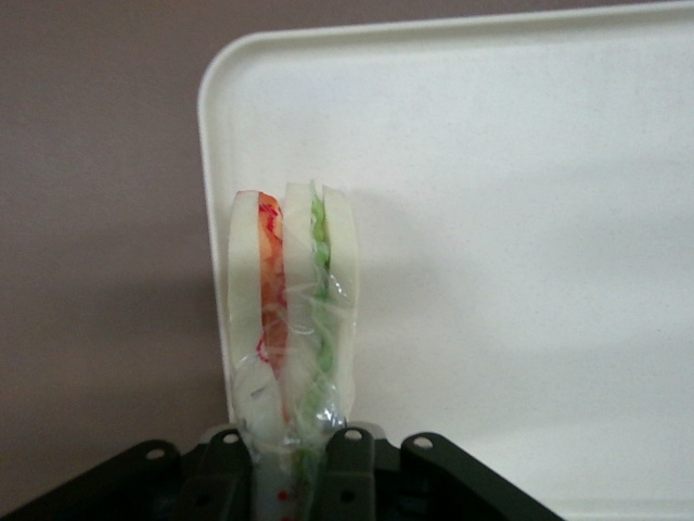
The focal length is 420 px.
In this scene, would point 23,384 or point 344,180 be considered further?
point 23,384

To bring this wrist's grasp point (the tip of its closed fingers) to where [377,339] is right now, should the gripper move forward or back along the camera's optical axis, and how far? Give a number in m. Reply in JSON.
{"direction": "forward", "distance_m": 0.063}

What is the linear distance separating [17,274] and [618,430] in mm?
344

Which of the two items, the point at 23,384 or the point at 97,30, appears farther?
the point at 23,384

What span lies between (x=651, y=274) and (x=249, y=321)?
202 millimetres

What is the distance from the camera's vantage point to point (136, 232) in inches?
8.97

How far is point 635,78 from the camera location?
0.200 metres

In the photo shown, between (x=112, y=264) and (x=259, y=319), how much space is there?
139 mm

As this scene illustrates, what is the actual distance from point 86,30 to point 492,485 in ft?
0.871

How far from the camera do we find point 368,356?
229 millimetres

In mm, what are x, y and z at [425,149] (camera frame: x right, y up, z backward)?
(38, 59, -211)

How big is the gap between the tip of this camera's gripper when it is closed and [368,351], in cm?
6.9

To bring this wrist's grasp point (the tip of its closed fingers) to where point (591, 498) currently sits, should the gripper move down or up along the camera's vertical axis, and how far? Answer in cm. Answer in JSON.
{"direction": "down", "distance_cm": 7.8}

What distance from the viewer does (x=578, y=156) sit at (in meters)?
0.207

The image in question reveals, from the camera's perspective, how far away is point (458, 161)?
0.211m

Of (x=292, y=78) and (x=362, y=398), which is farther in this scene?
(x=362, y=398)

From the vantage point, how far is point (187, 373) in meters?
0.239

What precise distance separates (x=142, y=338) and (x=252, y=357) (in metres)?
0.133

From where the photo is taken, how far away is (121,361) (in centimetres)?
24.0

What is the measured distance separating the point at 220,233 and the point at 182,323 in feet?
0.185

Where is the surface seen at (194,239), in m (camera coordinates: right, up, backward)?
(-0.084, 0.014, -0.226)

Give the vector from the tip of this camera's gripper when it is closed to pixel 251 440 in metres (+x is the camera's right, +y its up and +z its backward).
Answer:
(-0.016, 0.002, 0.042)

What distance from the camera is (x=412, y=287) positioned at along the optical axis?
0.222 m

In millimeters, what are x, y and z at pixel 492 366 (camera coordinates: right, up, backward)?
(77, -54, -226)

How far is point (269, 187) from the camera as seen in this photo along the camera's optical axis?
0.218 metres
